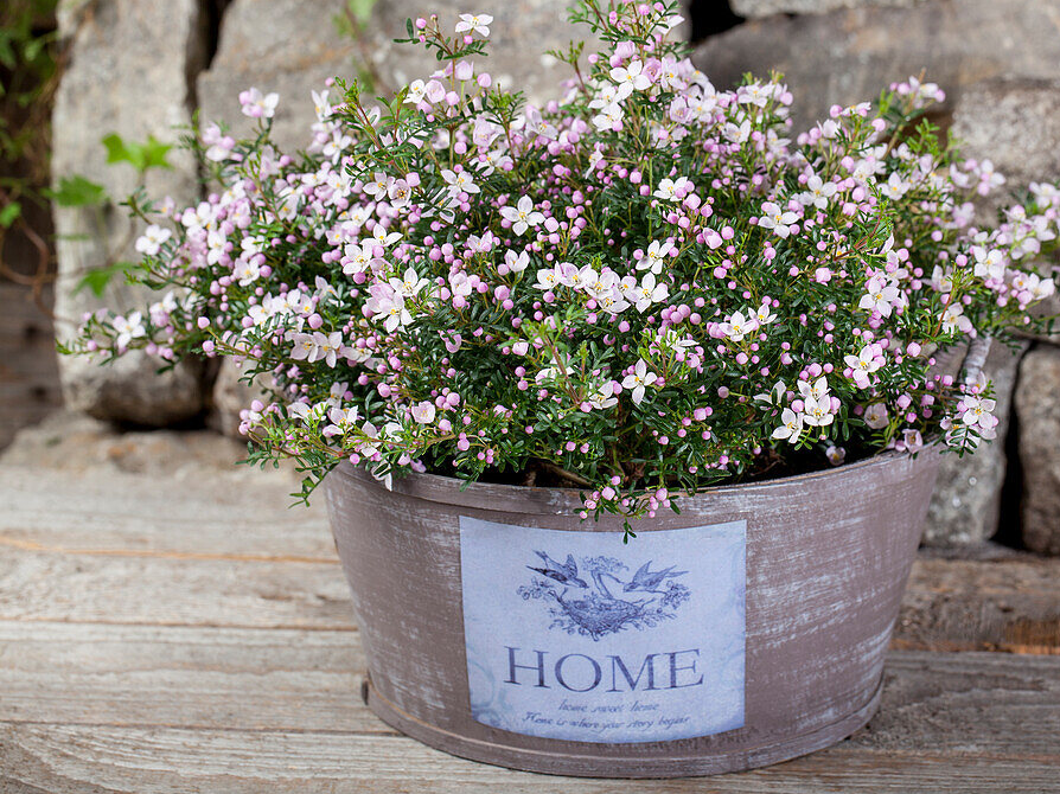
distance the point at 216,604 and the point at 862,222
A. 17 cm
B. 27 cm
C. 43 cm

C

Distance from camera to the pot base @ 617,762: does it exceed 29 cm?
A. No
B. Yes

B

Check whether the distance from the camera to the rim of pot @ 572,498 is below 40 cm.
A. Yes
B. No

B

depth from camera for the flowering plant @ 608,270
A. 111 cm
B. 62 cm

B

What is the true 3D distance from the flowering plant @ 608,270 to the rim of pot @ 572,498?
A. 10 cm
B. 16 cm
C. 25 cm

A

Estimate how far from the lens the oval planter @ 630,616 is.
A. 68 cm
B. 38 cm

A

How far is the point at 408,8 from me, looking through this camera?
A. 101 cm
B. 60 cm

A

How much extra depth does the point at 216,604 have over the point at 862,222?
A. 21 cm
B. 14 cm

A

